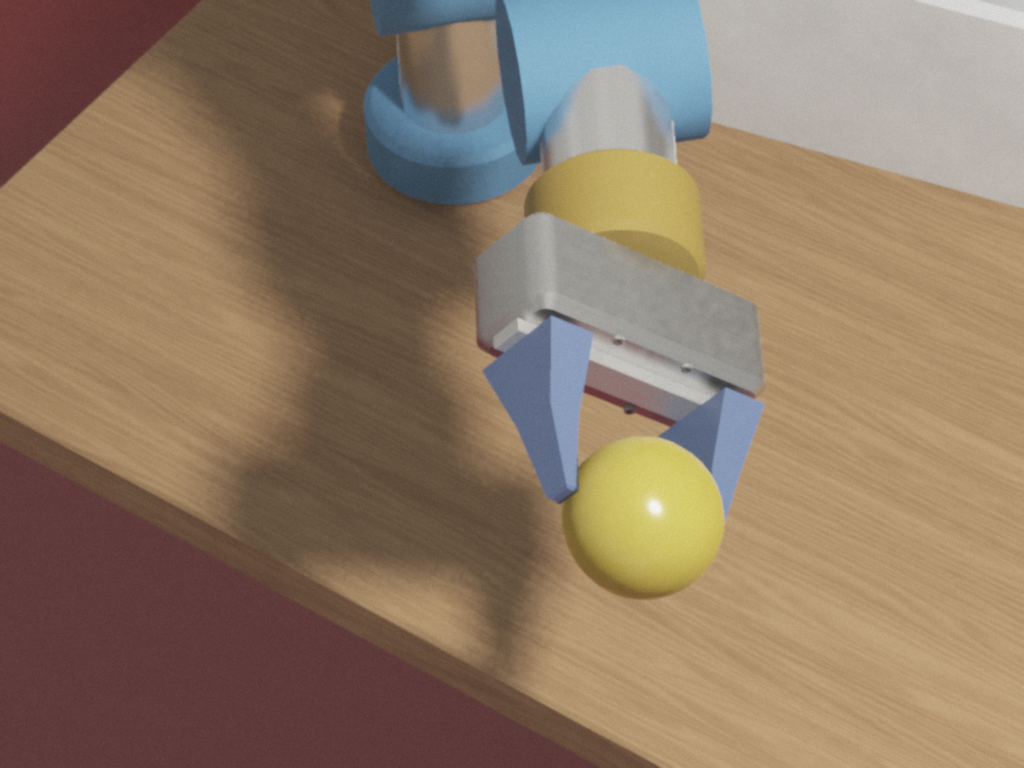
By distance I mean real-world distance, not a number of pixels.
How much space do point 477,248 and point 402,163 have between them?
58 millimetres

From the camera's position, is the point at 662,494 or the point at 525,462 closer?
the point at 662,494

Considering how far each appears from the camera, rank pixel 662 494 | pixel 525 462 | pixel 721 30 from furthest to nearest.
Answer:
pixel 721 30, pixel 525 462, pixel 662 494

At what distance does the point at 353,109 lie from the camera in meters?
1.63

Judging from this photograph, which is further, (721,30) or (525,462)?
(721,30)

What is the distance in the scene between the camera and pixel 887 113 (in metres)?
1.56

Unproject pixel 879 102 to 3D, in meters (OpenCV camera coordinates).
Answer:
(0.188, -0.144, 1.556)

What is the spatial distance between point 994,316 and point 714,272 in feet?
0.47

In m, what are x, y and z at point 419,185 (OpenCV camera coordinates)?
(-0.048, -0.102, 1.569)

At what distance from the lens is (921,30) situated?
1509mm

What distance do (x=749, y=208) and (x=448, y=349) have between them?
0.18 meters

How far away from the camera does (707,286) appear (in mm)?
1210

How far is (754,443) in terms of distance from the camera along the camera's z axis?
4.824ft

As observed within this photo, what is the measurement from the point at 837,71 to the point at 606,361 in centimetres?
42.6

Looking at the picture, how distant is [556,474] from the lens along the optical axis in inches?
44.63

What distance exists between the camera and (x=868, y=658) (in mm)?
1386

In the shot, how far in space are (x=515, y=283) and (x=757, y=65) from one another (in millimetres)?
447

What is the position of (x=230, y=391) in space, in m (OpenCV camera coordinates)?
(-0.138, 0.004, 1.500)

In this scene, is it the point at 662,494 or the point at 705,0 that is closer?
the point at 662,494

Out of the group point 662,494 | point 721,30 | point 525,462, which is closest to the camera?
point 662,494

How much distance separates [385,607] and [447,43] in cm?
29.4

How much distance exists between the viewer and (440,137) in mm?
1563

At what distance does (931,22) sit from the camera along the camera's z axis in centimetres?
150.3
